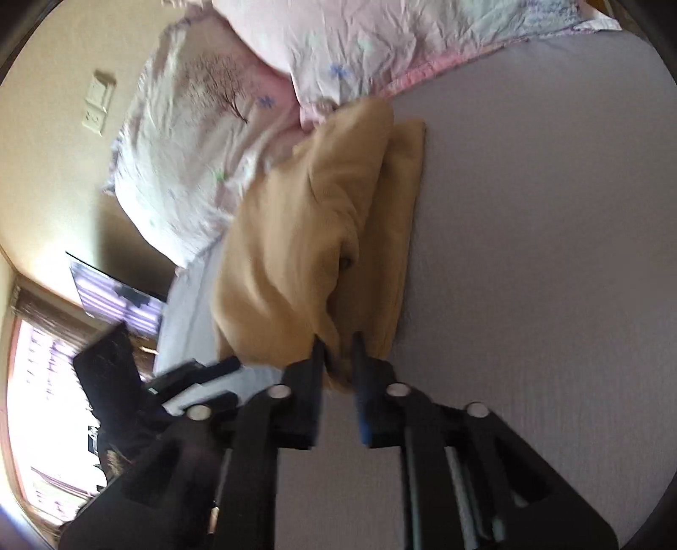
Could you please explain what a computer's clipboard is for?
It temporarily holds copied or cut content so that it can be pasted elsewhere.
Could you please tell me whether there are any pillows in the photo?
Yes, there are pillows.
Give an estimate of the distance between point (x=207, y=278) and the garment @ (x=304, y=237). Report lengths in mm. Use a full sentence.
The distance separating point (x=207, y=278) and the garment @ (x=304, y=237) is roughly 375 mm.
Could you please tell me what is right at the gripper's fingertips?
A folded tan cloth
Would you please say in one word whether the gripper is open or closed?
Open
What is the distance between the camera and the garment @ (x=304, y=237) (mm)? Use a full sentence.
Relative to the camera, the garment @ (x=304, y=237) sits at a depth of 146 mm.
